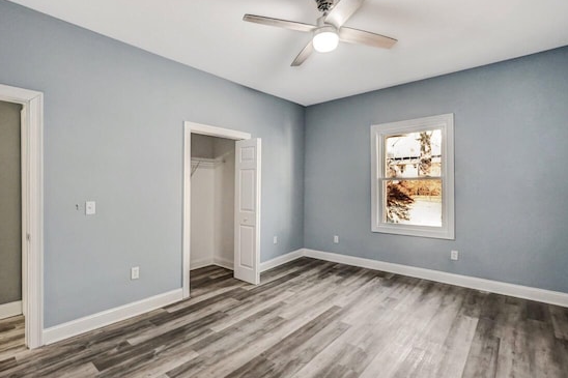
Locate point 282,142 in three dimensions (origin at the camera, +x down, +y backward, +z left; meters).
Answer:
(-0.83, -5.10, 0.04)

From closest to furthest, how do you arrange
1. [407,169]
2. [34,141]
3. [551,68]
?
1. [34,141]
2. [551,68]
3. [407,169]

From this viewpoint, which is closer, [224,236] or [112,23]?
[112,23]

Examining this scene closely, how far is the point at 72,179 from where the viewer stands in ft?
8.43

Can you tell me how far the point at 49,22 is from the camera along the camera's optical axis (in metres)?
2.46

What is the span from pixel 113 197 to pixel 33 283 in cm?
96

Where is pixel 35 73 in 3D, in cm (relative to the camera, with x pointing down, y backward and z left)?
(-100, -238, 214)

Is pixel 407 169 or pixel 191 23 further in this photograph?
pixel 407 169

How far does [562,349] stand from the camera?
2.46 meters

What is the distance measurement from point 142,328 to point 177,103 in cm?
251

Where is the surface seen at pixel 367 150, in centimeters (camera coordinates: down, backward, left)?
(-63, -478, -138)

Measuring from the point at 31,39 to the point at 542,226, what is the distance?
5560 mm

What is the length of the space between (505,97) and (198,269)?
4.96 metres

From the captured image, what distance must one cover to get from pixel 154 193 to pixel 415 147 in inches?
148

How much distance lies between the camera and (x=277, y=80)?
414 centimetres

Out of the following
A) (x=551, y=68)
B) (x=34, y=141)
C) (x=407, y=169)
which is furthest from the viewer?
(x=407, y=169)

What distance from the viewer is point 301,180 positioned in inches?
218

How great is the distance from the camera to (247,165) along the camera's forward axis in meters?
4.09

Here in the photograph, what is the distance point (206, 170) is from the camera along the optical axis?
5037 mm

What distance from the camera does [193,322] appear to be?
111 inches

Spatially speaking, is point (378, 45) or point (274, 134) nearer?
point (378, 45)

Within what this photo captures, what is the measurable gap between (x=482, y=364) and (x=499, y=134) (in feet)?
9.08

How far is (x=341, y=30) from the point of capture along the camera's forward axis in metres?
2.43
